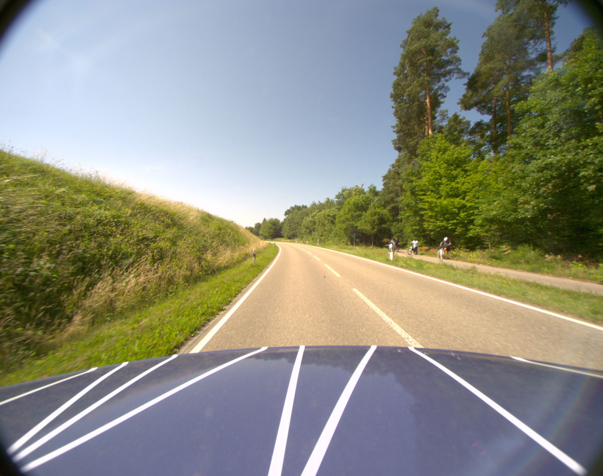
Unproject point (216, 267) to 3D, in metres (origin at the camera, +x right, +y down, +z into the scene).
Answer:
(-3.94, 1.26, 9.70)

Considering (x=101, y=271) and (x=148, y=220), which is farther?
(x=148, y=220)

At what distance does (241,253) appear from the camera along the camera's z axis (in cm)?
1619

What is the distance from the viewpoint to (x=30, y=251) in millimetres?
4512

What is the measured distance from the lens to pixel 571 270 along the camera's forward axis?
9.94m

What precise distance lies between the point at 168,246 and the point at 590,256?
20.9 metres

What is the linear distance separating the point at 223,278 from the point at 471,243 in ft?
65.4

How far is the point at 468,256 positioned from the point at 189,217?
69.1ft

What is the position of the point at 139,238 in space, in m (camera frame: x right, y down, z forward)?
(-5.98, -0.06, 7.77)

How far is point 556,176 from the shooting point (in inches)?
342

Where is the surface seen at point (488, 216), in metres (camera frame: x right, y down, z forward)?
(11.20, -1.43, 12.75)

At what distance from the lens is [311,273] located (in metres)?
9.90

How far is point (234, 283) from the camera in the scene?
24.9ft

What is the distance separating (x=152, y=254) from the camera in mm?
7388

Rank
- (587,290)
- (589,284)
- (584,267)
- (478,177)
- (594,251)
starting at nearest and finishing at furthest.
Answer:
1. (587,290)
2. (589,284)
3. (584,267)
4. (594,251)
5. (478,177)

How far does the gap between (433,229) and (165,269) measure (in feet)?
70.5

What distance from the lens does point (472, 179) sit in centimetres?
1713

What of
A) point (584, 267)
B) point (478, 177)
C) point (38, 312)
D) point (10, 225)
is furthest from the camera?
point (478, 177)

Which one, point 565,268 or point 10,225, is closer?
point 10,225

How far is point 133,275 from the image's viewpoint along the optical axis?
567 cm

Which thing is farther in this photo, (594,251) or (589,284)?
(594,251)

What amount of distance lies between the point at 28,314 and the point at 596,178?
16.1 metres

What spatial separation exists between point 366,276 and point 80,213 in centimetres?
1000
